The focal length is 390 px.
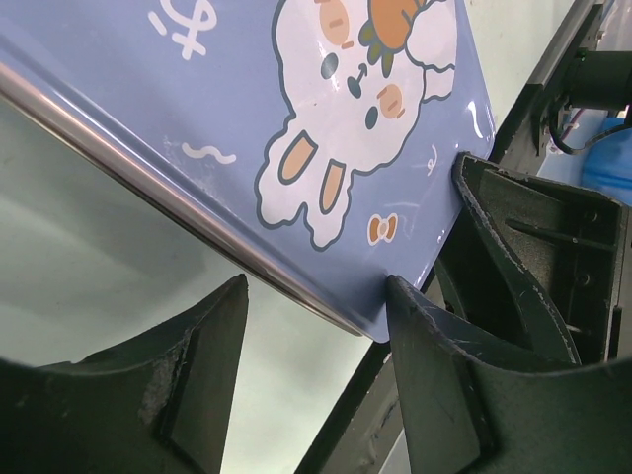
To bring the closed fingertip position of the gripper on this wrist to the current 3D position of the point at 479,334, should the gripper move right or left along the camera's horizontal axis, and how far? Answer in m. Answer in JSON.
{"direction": "right", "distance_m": 0.039}

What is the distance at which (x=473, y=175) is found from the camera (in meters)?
0.167

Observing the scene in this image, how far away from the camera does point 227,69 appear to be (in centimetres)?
8.0

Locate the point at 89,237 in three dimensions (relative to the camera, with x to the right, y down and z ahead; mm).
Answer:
(-72, -1, 120)

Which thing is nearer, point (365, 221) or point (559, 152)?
point (365, 221)

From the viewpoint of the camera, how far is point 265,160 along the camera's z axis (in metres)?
0.094

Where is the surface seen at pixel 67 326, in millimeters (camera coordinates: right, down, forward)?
(-81, 28, 123)

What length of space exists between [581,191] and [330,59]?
0.147 meters

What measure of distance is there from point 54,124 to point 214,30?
35 mm

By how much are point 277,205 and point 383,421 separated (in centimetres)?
32.2

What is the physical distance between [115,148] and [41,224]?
6.0cm

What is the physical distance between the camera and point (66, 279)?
119 mm

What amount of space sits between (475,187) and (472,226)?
0.063ft

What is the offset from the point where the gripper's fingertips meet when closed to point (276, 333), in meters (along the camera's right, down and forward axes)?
(-0.021, 0.031, 0.053)

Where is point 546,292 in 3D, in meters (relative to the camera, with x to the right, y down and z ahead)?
(0.104, 0.024, 0.176)

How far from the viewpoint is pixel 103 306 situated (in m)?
0.130

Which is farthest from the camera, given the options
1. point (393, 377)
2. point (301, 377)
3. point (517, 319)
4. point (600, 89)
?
point (600, 89)

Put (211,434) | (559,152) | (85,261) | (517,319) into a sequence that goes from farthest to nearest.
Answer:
(559,152), (517,319), (85,261), (211,434)

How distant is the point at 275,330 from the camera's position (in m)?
0.201

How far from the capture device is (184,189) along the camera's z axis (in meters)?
0.081

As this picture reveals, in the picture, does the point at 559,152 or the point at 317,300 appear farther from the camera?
the point at 559,152

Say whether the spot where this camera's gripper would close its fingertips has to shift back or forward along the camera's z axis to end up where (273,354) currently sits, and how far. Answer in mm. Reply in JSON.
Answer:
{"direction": "forward", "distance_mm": 56}

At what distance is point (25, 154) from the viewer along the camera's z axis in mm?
102

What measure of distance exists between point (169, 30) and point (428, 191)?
0.110m

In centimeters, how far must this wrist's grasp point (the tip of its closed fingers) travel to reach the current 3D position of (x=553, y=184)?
12.5

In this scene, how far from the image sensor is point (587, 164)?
2.294 ft

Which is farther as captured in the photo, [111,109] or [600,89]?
[600,89]
